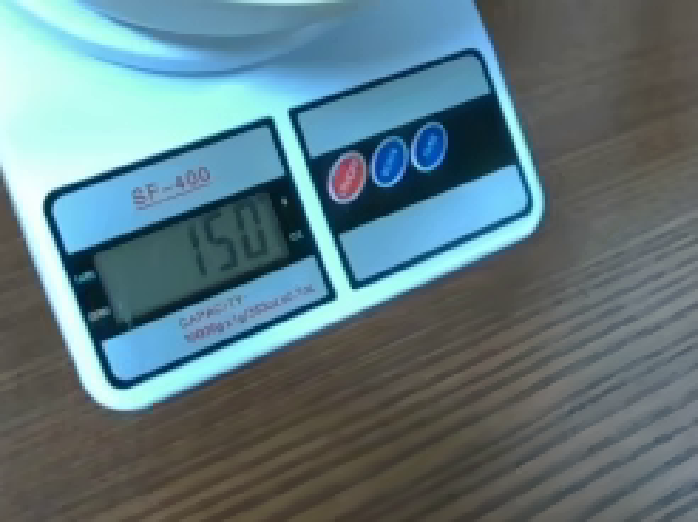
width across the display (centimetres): 2.0
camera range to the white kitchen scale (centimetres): 26.3
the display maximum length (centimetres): 5.1
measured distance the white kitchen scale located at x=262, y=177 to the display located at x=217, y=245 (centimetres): 2.3
